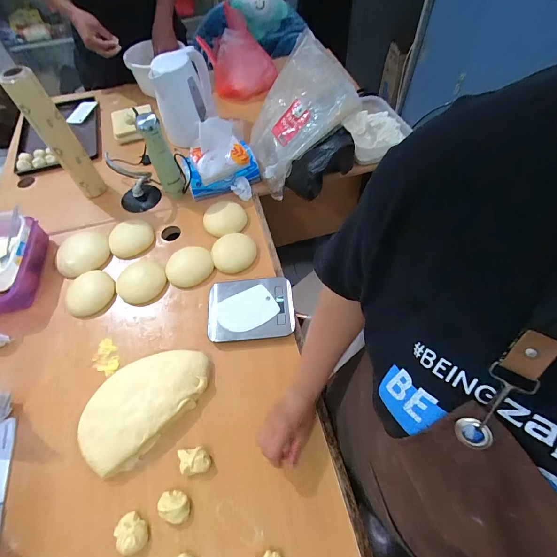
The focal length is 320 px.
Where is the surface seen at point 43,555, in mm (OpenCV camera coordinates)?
(-347, 411, 468)

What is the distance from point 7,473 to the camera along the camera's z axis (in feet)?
1.719

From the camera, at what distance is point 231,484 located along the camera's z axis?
506 millimetres

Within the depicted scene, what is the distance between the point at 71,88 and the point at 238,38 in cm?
161.0

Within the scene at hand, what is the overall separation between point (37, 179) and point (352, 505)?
1091 millimetres

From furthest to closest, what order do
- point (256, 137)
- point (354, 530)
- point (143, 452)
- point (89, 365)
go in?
1. point (256, 137)
2. point (89, 365)
3. point (143, 452)
4. point (354, 530)

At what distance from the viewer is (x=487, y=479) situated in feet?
0.643

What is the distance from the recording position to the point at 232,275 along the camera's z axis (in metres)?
0.707

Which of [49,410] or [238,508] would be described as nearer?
[238,508]

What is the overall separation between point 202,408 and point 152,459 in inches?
4.24

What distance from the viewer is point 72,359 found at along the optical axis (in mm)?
623

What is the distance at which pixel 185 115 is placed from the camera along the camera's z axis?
3.405ft

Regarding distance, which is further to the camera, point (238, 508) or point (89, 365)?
point (89, 365)

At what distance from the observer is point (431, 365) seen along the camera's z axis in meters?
0.214

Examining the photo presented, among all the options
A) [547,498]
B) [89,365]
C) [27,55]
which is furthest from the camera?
[27,55]

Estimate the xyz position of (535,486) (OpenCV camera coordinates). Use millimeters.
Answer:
(145, 118, 179)

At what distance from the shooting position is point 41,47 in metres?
1.769

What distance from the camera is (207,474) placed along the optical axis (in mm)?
511

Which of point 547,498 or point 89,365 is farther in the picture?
point 89,365

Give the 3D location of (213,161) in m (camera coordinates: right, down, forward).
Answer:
(-0.155, -0.280, 0.755)

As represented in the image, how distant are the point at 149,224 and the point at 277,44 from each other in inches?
49.27

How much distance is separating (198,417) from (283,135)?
0.667 metres

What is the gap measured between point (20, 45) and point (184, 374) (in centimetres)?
227.2
